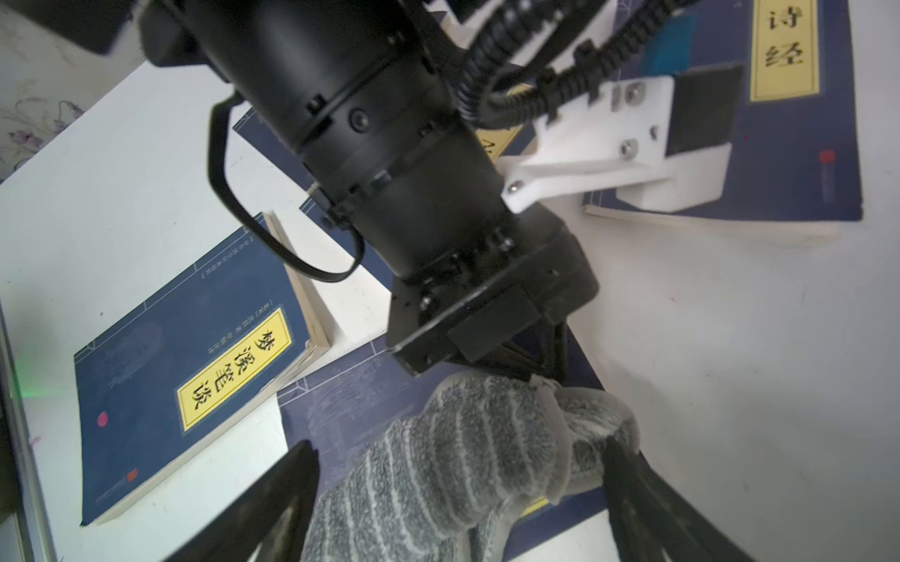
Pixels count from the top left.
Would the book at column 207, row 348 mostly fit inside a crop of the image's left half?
yes
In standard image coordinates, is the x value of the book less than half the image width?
yes
